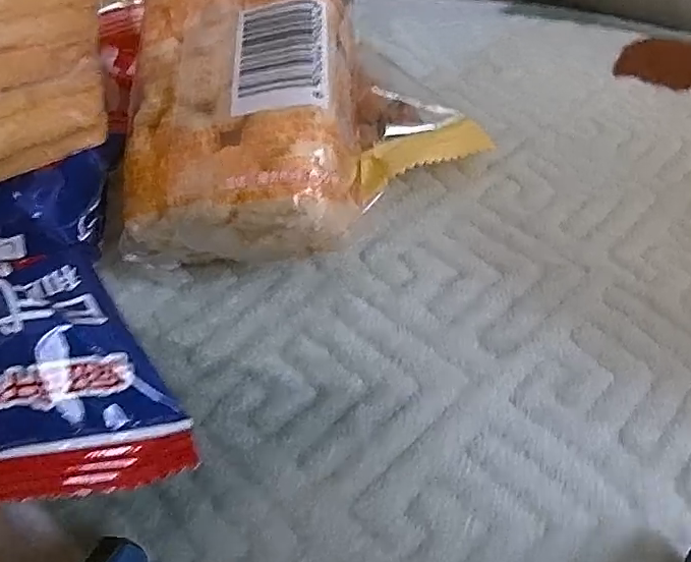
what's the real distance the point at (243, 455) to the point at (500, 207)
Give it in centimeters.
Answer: 8.3 centimeters
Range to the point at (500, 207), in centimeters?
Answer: 14.8 centimeters
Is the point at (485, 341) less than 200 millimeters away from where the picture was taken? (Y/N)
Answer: Y
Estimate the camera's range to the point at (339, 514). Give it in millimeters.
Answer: 102 millimeters
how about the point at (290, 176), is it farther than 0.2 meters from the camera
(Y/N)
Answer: N
